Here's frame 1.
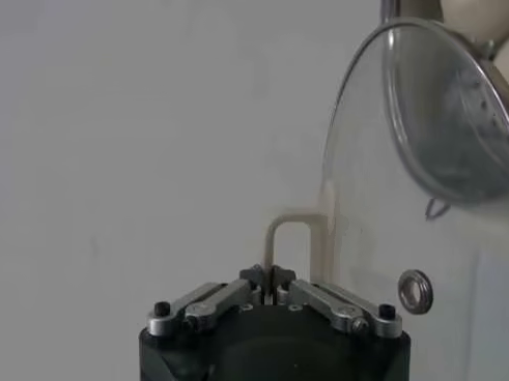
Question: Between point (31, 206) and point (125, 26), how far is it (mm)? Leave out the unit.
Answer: 325

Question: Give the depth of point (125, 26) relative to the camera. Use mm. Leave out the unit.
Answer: 515

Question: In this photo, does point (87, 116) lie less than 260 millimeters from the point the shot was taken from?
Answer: No

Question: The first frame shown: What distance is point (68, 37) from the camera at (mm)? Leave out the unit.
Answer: 519

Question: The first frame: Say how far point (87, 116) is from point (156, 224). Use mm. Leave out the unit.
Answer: 201

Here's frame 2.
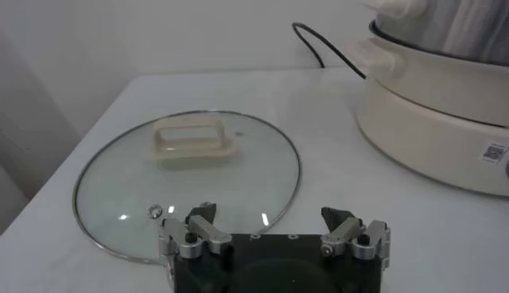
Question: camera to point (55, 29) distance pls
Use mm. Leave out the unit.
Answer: 528

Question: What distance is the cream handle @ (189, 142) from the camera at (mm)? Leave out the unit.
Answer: 328

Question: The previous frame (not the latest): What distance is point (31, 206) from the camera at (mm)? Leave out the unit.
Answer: 547

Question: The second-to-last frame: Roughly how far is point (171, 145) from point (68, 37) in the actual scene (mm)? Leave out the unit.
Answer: 228

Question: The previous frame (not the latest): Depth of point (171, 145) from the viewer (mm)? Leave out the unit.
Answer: 530

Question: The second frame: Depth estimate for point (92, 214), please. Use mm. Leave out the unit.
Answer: 279

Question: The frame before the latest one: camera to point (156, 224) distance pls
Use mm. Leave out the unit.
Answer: 543

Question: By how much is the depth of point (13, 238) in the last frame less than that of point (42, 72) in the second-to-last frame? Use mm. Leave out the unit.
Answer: 265

